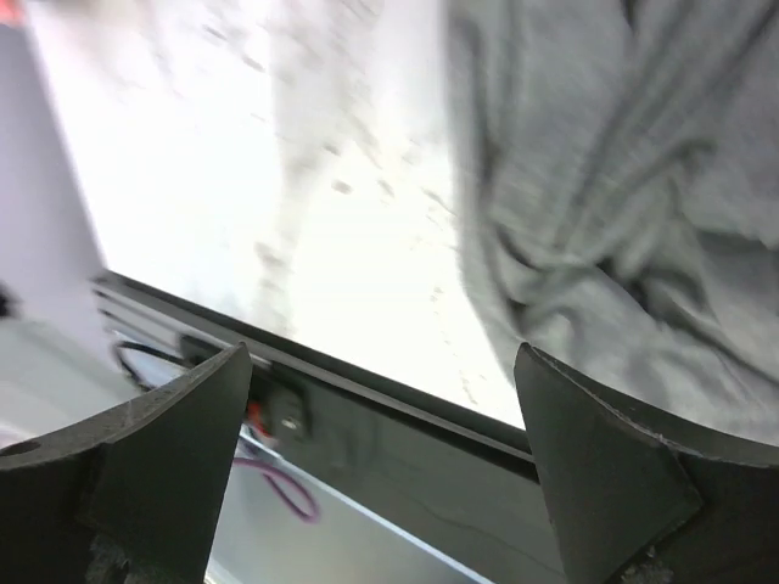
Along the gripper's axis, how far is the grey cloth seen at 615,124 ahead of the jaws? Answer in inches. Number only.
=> 4.1
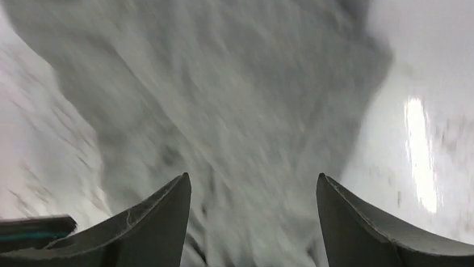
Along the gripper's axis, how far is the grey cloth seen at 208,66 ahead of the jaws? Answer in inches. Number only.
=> 4.4
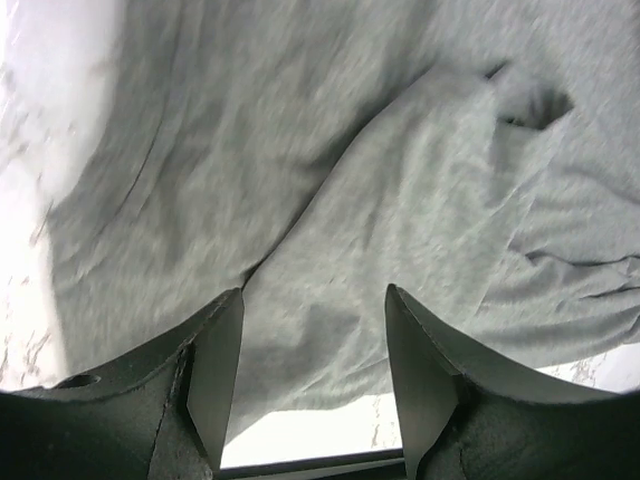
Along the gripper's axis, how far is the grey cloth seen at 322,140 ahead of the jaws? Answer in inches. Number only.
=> 3.4
